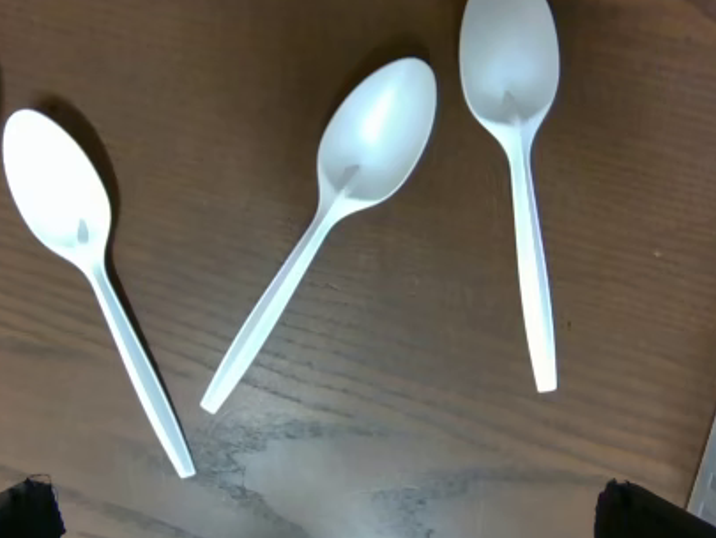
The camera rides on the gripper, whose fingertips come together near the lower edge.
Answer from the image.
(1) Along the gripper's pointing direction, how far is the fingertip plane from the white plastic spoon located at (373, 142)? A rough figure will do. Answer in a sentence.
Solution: It's 16 cm.
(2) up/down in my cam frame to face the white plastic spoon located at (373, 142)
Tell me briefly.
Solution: Up, toward the white plastic spoon located at (373, 142).
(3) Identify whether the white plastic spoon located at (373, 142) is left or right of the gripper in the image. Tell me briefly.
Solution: Should be right.
